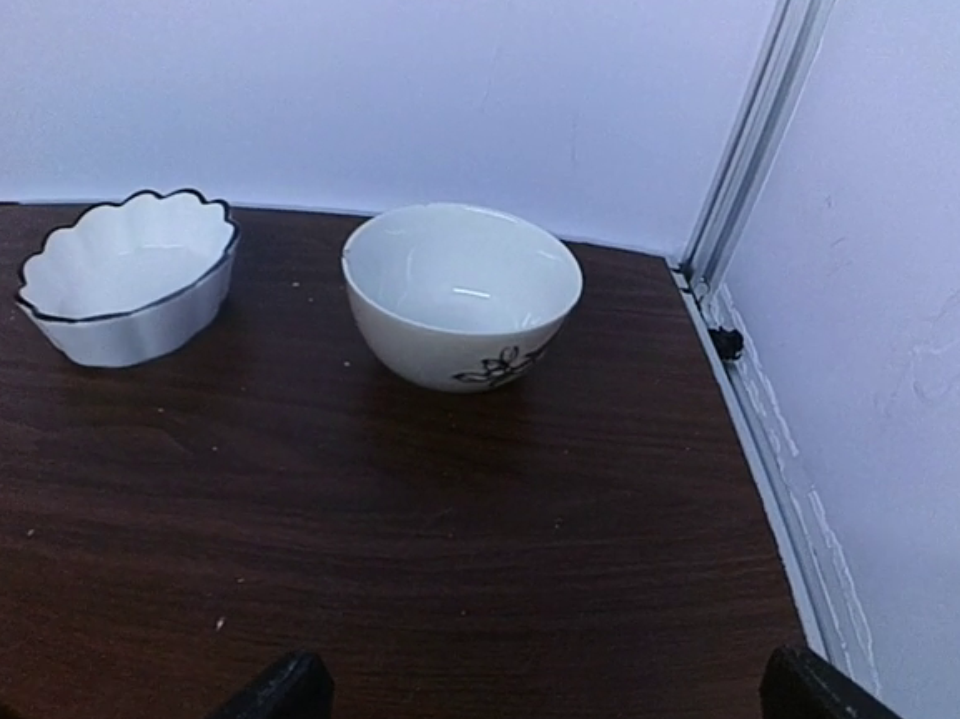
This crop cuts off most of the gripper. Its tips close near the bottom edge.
the plain white bowl at (461, 290) along-axis offset from the gripper tips:
0.245 meters
EE-frame vertical error the plain white bowl at (461, 290):
Up by 0.011 meters
the plain white bowl at (461, 290) L-R distance from jaws:
Left by 0.046 meters
